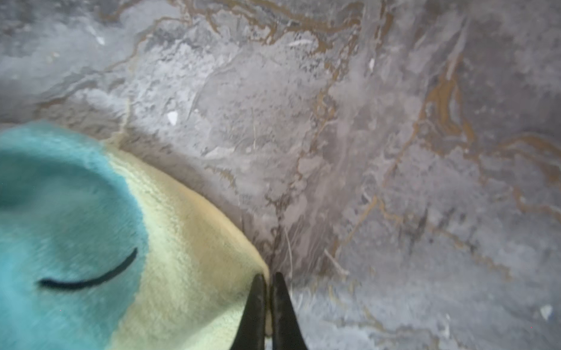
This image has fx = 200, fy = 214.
### How far is the spot at (209, 155) located from the spot at (411, 44) in cm? Number only.
9.9

### Judging from the image, how far is the spot at (505, 56) from the spot at (264, 159) in cm? Number only.
10.6

### Let me know the depth of the spot at (209, 155). Use cm. Number only.
9.5

### What's the distance to the spot at (135, 18) from the camera position in cm? Number only.
8.5

